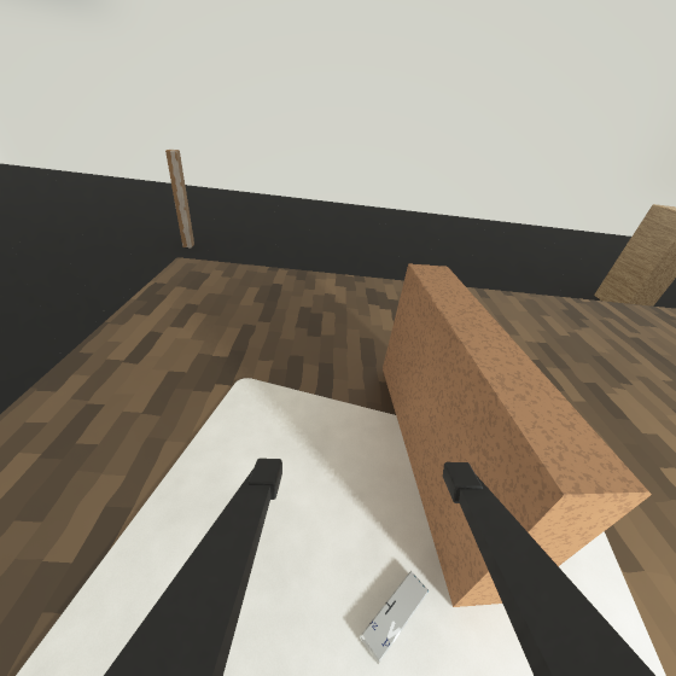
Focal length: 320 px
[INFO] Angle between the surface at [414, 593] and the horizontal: 0 deg
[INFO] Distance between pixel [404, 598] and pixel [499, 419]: 144 mm
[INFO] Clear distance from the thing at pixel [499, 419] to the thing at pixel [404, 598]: 16 mm
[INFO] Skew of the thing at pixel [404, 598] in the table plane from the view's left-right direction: 43 deg
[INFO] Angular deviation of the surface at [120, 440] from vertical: 90 deg
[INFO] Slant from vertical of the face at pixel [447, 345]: 0 deg
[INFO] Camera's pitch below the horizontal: 35 deg
